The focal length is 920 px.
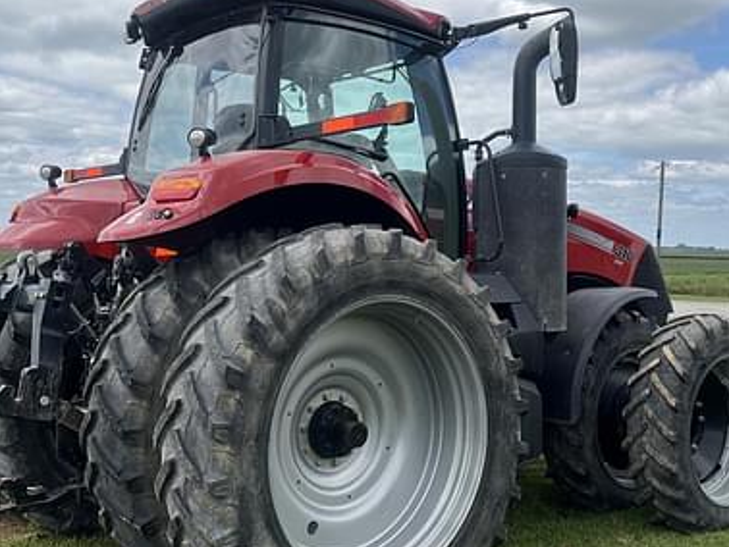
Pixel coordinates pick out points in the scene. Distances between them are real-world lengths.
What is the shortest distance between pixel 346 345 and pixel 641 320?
2407 mm

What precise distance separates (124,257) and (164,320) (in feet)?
2.10

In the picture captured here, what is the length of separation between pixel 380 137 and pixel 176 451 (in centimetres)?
211

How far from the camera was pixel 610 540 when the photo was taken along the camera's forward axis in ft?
15.2

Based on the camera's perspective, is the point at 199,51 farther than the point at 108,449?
Yes

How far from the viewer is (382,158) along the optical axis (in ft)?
14.8

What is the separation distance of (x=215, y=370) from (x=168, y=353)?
31 cm

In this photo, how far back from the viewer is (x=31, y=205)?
436cm

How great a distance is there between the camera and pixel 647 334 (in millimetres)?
5334

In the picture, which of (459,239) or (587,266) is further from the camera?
(587,266)

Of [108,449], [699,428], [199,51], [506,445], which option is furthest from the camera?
[699,428]

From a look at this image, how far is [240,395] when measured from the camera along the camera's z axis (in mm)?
2989

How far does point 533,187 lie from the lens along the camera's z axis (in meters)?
4.94

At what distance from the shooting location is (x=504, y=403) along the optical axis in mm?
3787

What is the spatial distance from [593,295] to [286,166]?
2.47m

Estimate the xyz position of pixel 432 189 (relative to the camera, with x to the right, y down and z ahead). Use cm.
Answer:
(36, -44, 483)

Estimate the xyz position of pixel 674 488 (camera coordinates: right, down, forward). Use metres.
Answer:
(1.58, 1.09, 4.65)

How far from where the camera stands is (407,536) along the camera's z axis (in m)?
3.69

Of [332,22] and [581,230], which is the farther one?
[581,230]

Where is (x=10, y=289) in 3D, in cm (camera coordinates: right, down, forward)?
(-150, 7, 390)

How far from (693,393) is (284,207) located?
2445mm

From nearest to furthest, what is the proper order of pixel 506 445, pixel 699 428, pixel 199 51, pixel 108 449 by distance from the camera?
pixel 108 449 < pixel 506 445 < pixel 199 51 < pixel 699 428

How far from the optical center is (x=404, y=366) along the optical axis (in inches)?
153
